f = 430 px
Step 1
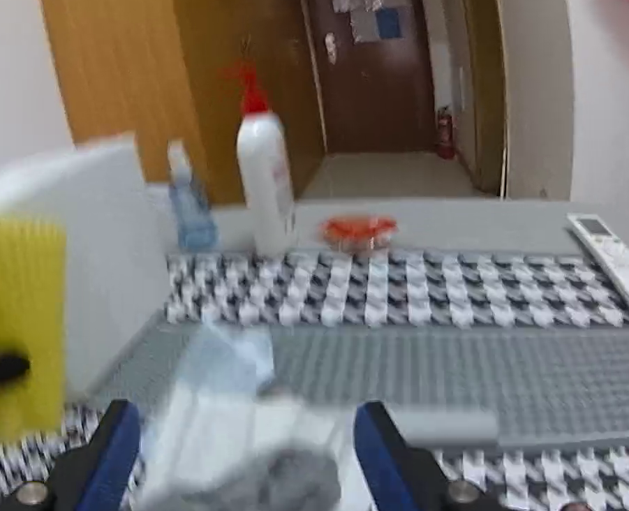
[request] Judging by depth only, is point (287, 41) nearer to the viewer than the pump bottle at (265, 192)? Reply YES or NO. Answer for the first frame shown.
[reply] NO.
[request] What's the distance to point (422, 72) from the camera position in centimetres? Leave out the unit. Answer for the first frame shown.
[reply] 348.2
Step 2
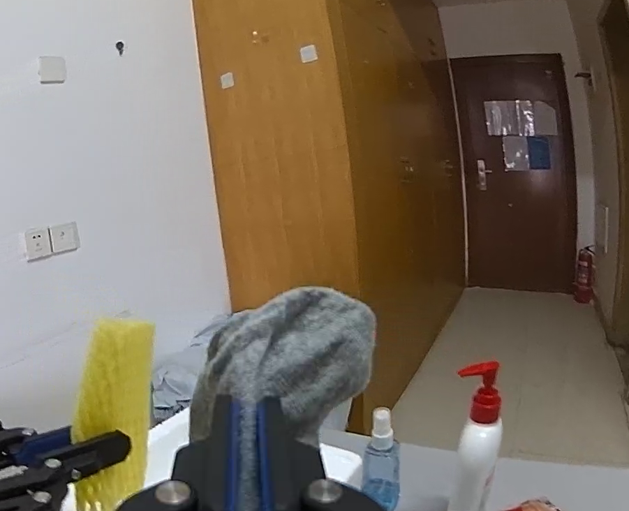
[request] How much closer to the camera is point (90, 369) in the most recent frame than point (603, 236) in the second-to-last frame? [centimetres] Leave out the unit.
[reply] 21.3
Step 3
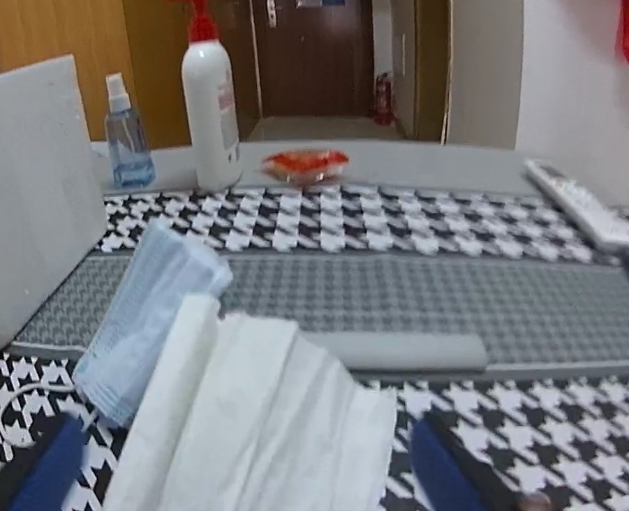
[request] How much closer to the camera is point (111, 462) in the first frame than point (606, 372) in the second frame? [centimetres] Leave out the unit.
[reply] 190.1
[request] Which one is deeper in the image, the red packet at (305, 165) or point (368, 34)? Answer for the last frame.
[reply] point (368, 34)
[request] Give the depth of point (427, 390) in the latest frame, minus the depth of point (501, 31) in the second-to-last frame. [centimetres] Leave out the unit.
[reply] -294.2
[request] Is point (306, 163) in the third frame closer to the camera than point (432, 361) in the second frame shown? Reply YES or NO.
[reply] YES.
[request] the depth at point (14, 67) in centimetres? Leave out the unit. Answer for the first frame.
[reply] 118.5
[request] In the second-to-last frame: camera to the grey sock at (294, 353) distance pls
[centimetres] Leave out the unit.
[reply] 12.9
